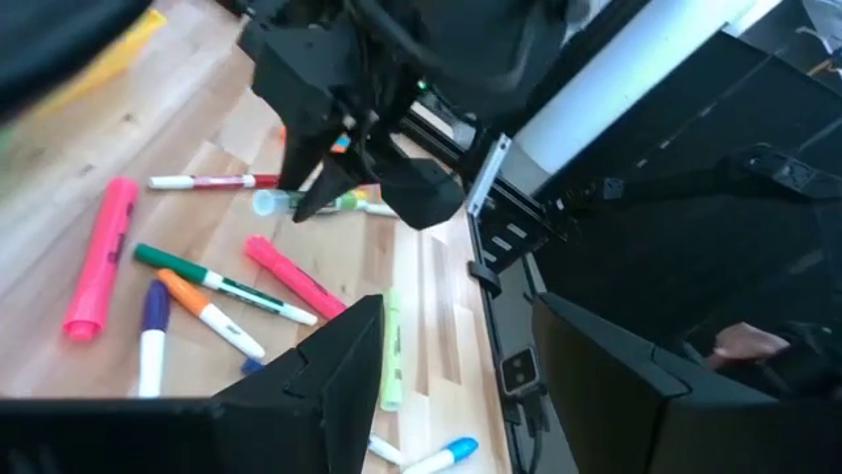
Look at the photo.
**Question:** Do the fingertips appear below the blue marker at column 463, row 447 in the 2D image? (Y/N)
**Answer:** N.

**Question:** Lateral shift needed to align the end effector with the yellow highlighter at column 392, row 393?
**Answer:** To line the gripper up with the yellow highlighter at column 392, row 393, it needs to move 36 mm left.

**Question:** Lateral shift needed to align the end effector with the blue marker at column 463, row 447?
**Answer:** To line the gripper up with the blue marker at column 463, row 447, it needs to move 23 mm right.

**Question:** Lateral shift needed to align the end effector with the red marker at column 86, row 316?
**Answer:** To line the gripper up with the red marker at column 86, row 316, it needs to move 195 mm left.

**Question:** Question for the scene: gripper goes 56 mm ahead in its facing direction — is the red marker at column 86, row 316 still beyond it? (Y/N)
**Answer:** Y.

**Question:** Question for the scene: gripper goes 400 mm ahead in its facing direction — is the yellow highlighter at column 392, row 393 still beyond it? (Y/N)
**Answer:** N.

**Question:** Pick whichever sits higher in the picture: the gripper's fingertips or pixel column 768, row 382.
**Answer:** In the picture, the gripper's fingertips appear higher than pixel column 768, row 382.

